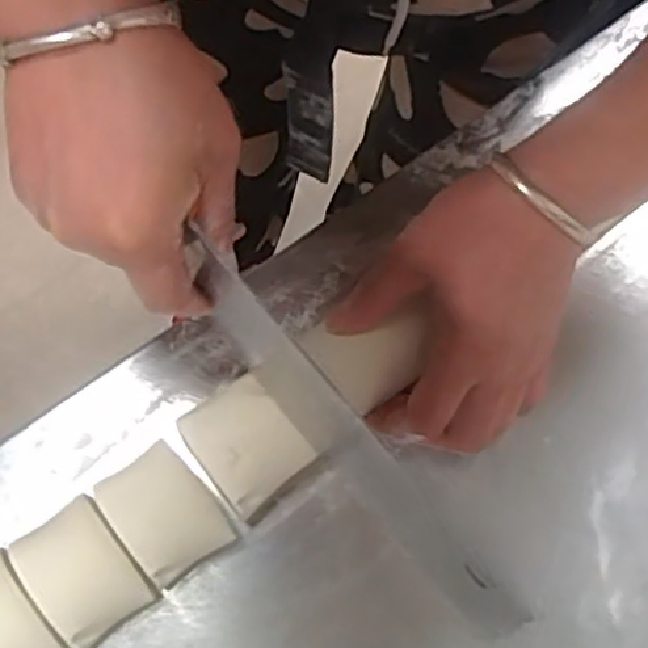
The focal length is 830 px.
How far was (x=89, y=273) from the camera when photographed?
1161 mm

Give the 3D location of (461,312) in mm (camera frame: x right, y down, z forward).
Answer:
(56, -5, 341)

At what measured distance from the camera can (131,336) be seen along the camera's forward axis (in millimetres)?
1116

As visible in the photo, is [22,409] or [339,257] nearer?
[339,257]

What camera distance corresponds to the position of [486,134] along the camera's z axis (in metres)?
0.459

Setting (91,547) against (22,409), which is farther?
(22,409)

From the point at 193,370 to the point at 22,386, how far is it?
0.785 m

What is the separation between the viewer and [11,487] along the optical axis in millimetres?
382

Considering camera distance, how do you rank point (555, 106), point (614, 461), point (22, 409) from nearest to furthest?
point (614, 461) < point (555, 106) < point (22, 409)

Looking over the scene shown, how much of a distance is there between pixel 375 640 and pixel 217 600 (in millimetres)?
74

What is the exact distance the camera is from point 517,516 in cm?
39.6

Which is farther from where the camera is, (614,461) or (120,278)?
(120,278)

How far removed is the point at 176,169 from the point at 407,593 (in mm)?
220

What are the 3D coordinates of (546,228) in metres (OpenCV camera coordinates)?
(0.089, -0.038, 0.336)

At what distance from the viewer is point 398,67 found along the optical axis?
63.8cm

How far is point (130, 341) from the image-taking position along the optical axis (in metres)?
1.114

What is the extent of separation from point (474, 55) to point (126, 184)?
35.7 cm

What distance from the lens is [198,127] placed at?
27.8 centimetres

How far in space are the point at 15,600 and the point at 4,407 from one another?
811 mm

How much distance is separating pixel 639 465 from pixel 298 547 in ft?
0.556

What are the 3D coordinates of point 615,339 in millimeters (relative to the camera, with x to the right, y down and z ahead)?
(148, 8, 427)

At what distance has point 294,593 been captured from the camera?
381 mm

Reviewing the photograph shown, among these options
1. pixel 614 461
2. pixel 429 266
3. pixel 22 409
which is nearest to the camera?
pixel 429 266
